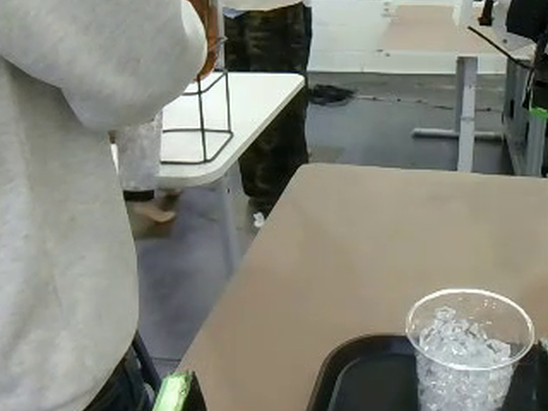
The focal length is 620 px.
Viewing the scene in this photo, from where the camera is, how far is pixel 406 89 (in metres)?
4.103

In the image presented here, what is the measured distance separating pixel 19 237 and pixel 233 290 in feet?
0.943

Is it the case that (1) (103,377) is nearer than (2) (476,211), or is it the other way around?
(1) (103,377)

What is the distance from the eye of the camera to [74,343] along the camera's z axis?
46.5 cm

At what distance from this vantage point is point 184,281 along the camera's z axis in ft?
7.209

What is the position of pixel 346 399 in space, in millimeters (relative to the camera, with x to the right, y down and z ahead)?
(58, 164, 501)

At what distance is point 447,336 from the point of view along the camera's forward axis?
0.420 metres

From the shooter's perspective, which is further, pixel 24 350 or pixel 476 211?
pixel 476 211

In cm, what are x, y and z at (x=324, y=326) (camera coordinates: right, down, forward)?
(4.8, 11.8, 59.6)

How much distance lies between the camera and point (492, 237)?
0.718 metres

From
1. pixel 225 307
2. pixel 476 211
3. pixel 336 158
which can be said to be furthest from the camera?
pixel 336 158

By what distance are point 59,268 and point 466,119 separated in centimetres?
237.3

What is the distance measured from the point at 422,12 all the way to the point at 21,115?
2.720 meters

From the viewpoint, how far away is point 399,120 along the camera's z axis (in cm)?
358.5

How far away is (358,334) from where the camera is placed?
578 millimetres

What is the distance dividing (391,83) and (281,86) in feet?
10.125

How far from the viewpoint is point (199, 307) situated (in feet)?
6.755

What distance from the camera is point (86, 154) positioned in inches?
18.54

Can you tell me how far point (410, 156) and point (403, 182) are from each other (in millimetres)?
2316

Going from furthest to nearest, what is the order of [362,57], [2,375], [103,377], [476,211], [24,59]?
[362,57]
[476,211]
[103,377]
[2,375]
[24,59]

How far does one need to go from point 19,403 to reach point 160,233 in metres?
2.097

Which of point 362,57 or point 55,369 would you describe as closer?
point 55,369

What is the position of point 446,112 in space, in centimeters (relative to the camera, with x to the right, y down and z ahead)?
(106.0, -58.3, 369.6)
